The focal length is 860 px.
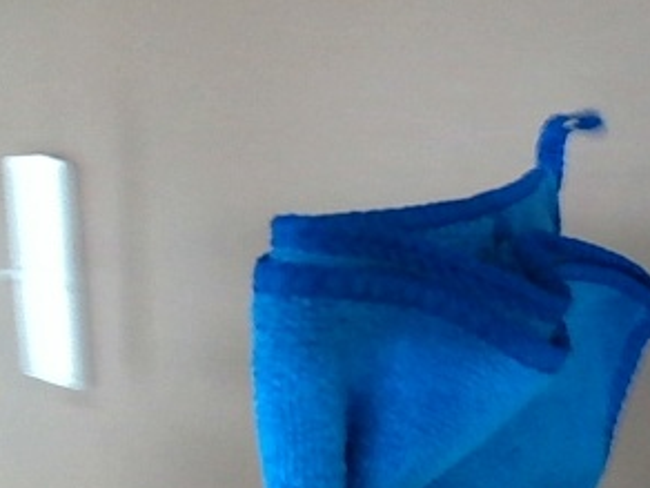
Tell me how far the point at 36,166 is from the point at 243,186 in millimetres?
332

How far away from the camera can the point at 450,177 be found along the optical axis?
0.523m

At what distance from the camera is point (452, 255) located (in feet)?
0.493

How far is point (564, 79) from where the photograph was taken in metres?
0.459

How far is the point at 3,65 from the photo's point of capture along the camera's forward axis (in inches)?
38.13

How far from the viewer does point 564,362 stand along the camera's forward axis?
0.162 meters

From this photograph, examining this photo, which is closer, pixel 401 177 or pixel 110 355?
pixel 401 177

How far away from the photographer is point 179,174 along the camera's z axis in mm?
737

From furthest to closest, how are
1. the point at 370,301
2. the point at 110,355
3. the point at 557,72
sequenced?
the point at 110,355
the point at 557,72
the point at 370,301

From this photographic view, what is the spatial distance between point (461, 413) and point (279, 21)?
51.8cm

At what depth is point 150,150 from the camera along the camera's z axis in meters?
0.768

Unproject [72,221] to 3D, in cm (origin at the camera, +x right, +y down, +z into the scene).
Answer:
(-25.2, -2.2, 88.0)

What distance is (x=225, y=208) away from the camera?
2.274 ft

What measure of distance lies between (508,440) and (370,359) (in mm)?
35

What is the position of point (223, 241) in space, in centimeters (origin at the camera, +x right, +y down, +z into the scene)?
(-8.0, -0.1, 70.0)

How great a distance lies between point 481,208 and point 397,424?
1.70 inches

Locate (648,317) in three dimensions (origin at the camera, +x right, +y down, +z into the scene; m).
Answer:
(0.064, 0.015, 0.166)

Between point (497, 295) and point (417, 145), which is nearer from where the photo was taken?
point (497, 295)

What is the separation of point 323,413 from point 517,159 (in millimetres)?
370

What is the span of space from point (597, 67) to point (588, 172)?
55mm

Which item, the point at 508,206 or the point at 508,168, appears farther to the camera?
the point at 508,168

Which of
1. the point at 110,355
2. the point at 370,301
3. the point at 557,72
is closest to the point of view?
the point at 370,301

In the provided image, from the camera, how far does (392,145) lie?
0.556 metres
